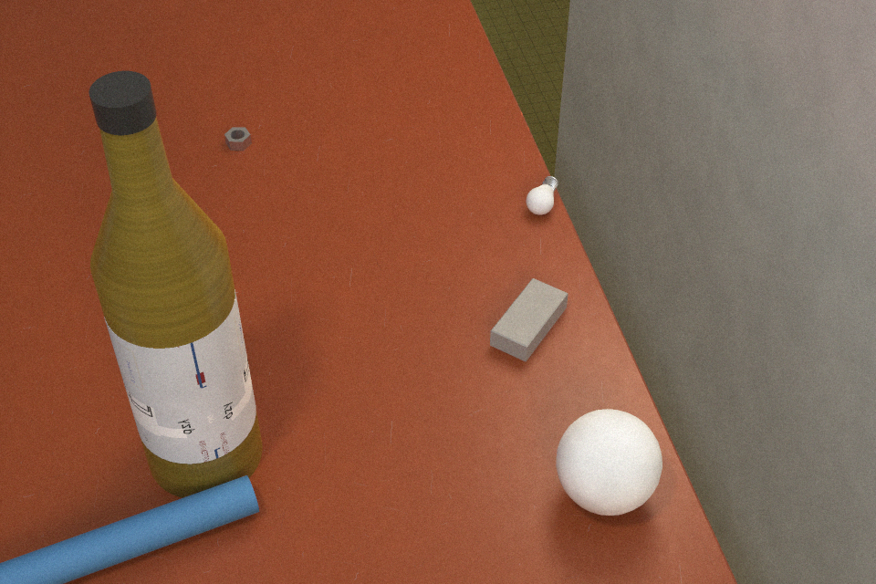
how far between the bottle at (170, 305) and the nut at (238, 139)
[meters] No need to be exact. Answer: 0.39 m
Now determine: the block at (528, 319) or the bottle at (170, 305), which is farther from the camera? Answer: the block
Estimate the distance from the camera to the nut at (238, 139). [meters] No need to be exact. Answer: 1.02 m
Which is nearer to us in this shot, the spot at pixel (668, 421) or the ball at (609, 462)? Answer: the ball at (609, 462)
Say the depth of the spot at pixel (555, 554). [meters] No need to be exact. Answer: 0.76 m
